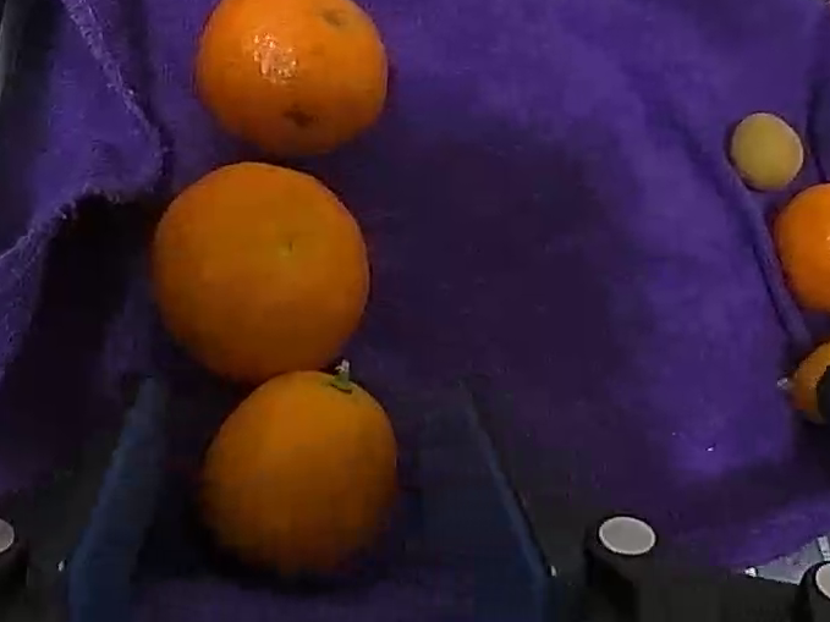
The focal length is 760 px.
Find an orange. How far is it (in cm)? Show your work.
Location: (259, 260)
Edges: (156, 298), (363, 242)
Size in pixels = √((363 - 156)² + (298 - 242)²) = 214 px
Actual size ≈ 3.8 cm
Distance = focal length × actual size / size in pixels = 760 × 3.8 / 214 = 13.5 cm
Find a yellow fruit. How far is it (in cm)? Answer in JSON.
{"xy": [769, 155], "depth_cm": 22.2}
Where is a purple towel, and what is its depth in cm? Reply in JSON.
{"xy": [565, 238], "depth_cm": 19.2}
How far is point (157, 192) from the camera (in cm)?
15.3
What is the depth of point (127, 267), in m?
0.14
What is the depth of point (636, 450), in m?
0.17
